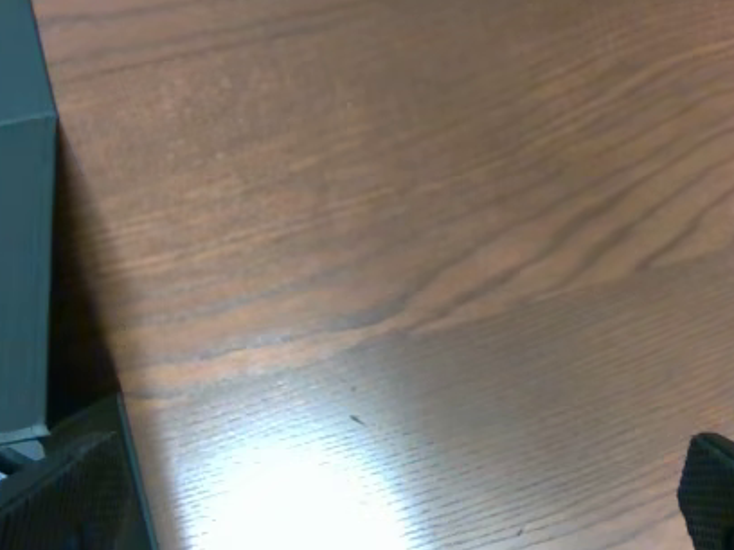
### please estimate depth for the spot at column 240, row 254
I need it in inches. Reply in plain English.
From the viewpoint of this photo, the spot at column 240, row 254 is 13.8 inches away.

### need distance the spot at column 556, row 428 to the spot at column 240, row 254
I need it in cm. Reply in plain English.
The straight-line distance between the spot at column 556, row 428 and the spot at column 240, row 254 is 22.1 centimeters.

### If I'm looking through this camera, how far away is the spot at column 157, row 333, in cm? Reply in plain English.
The spot at column 157, row 333 appears at a camera distance of 35.5 centimeters.

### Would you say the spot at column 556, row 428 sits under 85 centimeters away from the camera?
yes

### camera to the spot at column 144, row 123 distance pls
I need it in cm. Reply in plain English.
Relative to the camera, the spot at column 144, row 123 sits at a depth of 34.6 centimeters.

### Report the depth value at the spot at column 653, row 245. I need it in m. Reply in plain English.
In this image, the depth of the spot at column 653, row 245 is roughly 0.349 meters.

